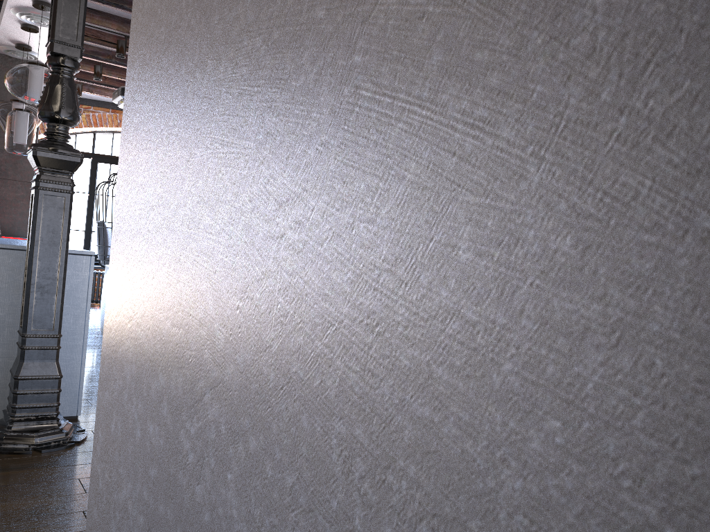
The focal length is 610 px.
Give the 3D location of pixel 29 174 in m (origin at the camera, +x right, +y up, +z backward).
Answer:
(-2.91, 0.85, -5.49)

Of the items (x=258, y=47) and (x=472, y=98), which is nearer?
(x=472, y=98)

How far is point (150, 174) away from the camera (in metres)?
0.91

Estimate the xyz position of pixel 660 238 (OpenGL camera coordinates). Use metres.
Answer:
(0.13, 0.01, -0.26)

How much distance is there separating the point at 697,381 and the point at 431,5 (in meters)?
0.27

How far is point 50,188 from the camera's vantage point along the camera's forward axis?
2.64 m

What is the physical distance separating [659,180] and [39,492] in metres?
2.42

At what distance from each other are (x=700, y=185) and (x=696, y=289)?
0.14 feet

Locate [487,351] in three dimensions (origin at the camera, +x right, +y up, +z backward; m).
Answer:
(0.07, -0.04, -0.33)

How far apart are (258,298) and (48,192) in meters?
2.43

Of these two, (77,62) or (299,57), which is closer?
(299,57)

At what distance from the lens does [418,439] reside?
37 centimetres

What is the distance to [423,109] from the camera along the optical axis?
1.29ft

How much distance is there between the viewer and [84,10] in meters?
2.68

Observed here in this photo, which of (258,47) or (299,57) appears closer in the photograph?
(299,57)

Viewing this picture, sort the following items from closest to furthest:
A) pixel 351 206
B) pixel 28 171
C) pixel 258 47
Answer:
1. pixel 351 206
2. pixel 258 47
3. pixel 28 171

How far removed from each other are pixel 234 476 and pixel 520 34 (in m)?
0.46

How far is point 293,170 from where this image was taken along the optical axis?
0.53 meters

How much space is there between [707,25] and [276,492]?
17.5 inches

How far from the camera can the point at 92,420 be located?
3078mm

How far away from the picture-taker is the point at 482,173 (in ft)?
1.13

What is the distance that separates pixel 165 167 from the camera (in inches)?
33.4

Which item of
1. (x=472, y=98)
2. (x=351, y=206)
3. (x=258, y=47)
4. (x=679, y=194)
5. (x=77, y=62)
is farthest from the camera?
(x=77, y=62)
